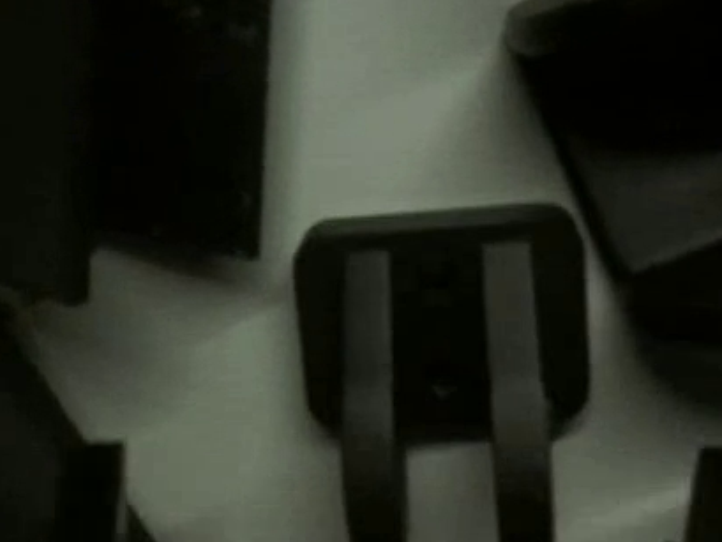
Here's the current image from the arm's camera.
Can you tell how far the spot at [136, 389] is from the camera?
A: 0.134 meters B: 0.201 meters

B: 0.201 meters

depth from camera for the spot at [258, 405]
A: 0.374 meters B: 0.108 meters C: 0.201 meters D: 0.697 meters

C: 0.201 meters

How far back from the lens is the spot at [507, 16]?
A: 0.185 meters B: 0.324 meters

A: 0.185 meters

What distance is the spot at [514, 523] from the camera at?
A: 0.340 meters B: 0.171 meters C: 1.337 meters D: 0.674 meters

B: 0.171 meters

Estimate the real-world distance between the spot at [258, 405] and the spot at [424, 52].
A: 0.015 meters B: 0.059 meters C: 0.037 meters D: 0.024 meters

B: 0.059 meters

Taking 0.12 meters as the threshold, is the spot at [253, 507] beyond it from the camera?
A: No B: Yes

B: Yes

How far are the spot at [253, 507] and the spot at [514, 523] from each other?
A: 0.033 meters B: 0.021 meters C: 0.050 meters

C: 0.050 meters

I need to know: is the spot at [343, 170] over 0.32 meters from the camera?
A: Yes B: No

B: No

